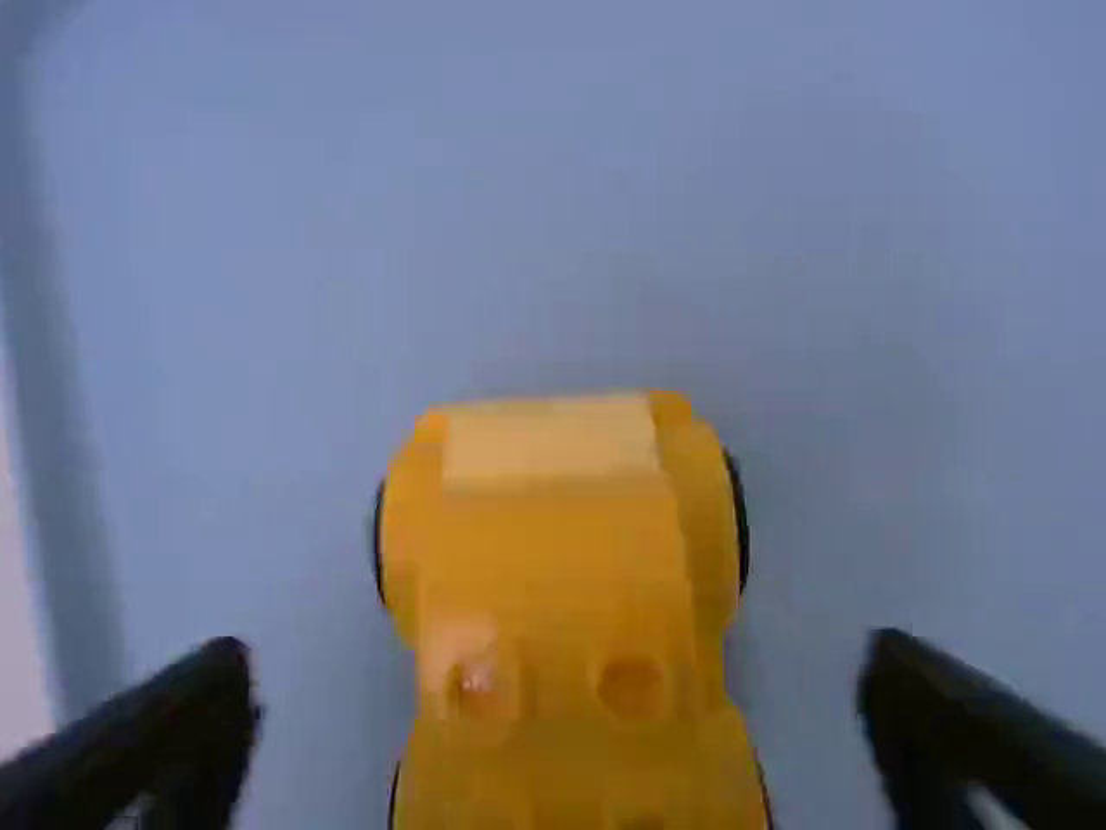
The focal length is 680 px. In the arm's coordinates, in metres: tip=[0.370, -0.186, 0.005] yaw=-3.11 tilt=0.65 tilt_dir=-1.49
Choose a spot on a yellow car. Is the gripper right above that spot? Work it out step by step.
Yellow car: pixel (559, 555)
Spot straight below the gripper: (560, 671)
Gap right in the image ≈ 0.001 m
Gap up in the image ≈ 0.016 m
Image right, in the arm's axes = (cos(yaw), sin(yaw)) = (cos(-3.11), sin(-3.11)) = (-1.000, -0.032)
Image up, in the arm's axes = (-sin(yaw), cos(yaw)) = (0.032, -1.000)
Move = gap right * image right + gap up * image up = 0.001 * (-1.000, -0.032) + 0.016 * (0.032, -1.000) = (0.000, -0.016) m
Target = tip + move = (0.370, -0.186) + (0.000, -0.016) = (0.370, -0.202) m
Length of the move = sqrt(0.000^2 + (-0.016)^2) = 0.016 m
Lined up (within 0.02 m)? 0.016 < 0.02, so yes
